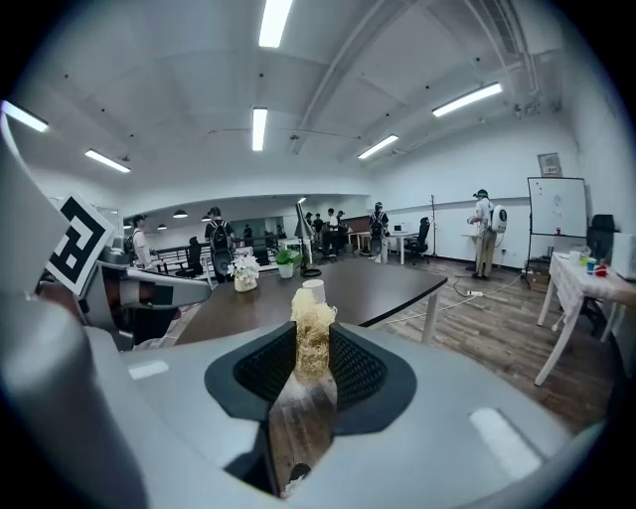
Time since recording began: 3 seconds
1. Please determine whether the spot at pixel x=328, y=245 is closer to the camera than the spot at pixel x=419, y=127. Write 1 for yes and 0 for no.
0
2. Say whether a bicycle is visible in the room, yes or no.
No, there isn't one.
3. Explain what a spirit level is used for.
A spirit level is used to check whether a surface is perfectly horizontal or vertical.
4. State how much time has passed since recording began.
3 seconds
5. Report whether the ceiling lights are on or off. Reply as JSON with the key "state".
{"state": "on"}
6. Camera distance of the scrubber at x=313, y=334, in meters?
Looks like 0.10 m.
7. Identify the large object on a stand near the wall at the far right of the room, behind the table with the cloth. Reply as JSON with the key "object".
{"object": "whiteboard"}
